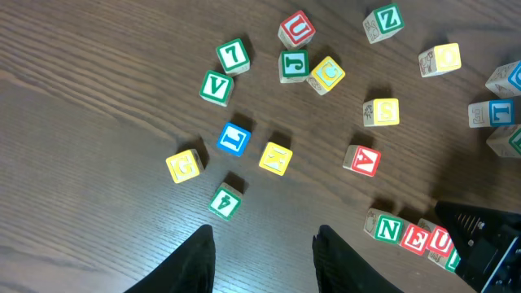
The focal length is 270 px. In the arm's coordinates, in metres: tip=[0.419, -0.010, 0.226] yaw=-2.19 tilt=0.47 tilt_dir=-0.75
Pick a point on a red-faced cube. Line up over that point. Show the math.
Red-faced cube: pixel (295, 29)
Where the gripper would land: (248, 174)
Gap right in the picture ≈ 0.050 m
Gap up in the picture ≈ 0.167 m
Picture right, in the arm's axes = (cos(yaw), sin(yaw)) = (cos(-2.19), sin(-2.19)) = (-0.580, -0.814)
Picture up, in the arm's axes = (-sin(yaw), cos(yaw)) = (0.814, -0.580)
Move = gap right · picture right + gap up · picture up = 0.050 · (-0.580, -0.814) + 0.167 · (0.814, -0.580) = (0.107, -0.138) m
Target = tip + move = (0.419, -0.010) + (0.107, -0.138) = (0.526, -0.148) m
Distance to move = √(0.107² + (-0.138)²) = 0.175 m
Lined up before moving (within 0.02 m)? 0.175 ≥ 0.02, so no
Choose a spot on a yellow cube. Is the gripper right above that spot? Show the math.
Yellow cube: pixel (278, 155)
Where the gripper would land: (248, 174)
Gap right in the picture ≈ 0.032 m
Gap up in the picture ≈ 0.026 m
Picture right, in the arm's axes = (cos(yaw), sin(yaw)) = (cos(-2.19), sin(-2.19)) = (-0.580, -0.814)
Picture up, in the arm's axes = (-sin(yaw), cos(yaw)) = (0.814, -0.580)
Move = gap right · picture right + gap up · picture up = 0.032 · (-0.580, -0.814) + 0.026 · (0.814, -0.580) = (0.003, -0.041) m
Target = tip + move = (0.419, -0.010) + (0.003, -0.041) = (0.422, -0.051) m
Distance to move = √(0.003² + (-0.041)²) = 0.041 m
Lined up (within 0.02 m)? 0.041 ≥ 0.02, so no
